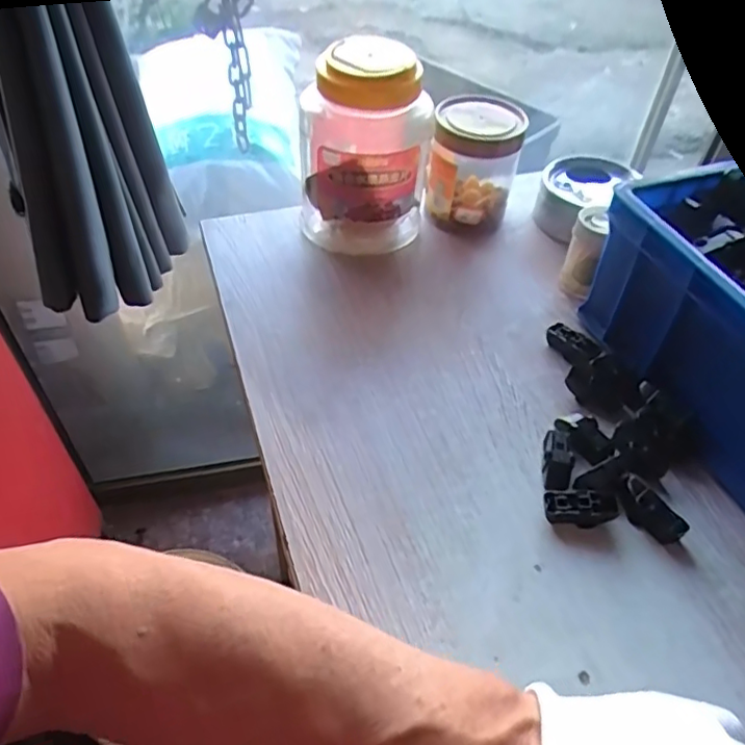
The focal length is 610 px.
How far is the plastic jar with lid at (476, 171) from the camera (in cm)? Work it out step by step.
Opposite edges: (476, 94), (476, 230)
True size ≈ 13.4 cm
Apparent size = 230 - 94 = 136 px
Distance from the camera = focal length · true size / apparent size = 610 · 13.4 / 136 = 60.1 cm
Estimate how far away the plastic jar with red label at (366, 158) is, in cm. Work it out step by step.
Opposite edges: (366, 34), (366, 255)
True size ≈ 19.9 cm
Apparent size = 255 - 34 = 221 px
Distance from the camera = focal length · true size / apparent size = 610 · 19.9 / 221 = 54.9 cm
